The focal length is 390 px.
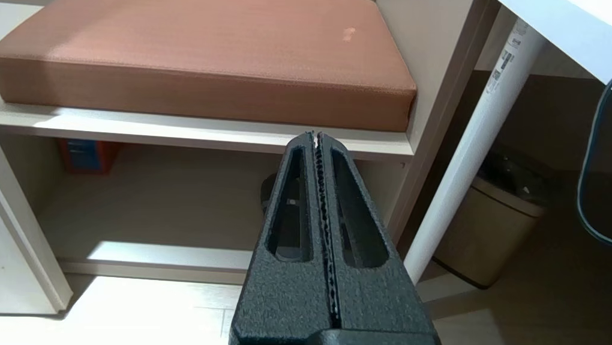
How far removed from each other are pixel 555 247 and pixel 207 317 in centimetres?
92.1

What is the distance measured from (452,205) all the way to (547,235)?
681 millimetres

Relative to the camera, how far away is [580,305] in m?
0.965

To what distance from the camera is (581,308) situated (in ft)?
3.151

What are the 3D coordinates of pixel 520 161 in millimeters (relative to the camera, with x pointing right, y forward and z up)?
(453, 851, 23)

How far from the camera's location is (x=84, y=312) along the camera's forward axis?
784 millimetres

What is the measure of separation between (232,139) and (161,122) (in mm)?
122

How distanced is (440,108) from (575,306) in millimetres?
712

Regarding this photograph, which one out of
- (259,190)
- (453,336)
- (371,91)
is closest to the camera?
(371,91)

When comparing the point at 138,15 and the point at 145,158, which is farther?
the point at 145,158

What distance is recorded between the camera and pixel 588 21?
0.959 feet

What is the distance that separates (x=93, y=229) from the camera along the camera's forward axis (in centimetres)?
86.1

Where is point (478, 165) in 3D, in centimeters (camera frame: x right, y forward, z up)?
(23.6, 54.9, 0.9)

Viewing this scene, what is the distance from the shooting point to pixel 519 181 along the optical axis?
81.2 centimetres

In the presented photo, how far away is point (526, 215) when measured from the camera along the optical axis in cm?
79.6

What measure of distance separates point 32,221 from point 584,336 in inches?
45.82

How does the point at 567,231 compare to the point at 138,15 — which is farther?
the point at 567,231

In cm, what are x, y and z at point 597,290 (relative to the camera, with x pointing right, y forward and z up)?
(71.5, 100.3, -28.9)

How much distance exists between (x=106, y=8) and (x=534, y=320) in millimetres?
1129

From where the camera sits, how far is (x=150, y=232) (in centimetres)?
87.5

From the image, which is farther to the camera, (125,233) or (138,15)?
(125,233)

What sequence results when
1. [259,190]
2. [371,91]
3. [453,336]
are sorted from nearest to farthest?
[371,91], [453,336], [259,190]

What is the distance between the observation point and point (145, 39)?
0.628m
